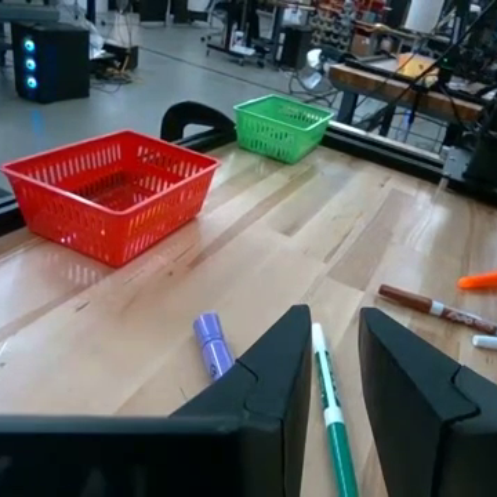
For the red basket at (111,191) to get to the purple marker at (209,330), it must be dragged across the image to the right.
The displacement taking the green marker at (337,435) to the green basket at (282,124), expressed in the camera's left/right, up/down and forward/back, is 2 inches left, 11 inches up and 15 inches forward.
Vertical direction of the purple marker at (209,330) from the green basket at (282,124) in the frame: down
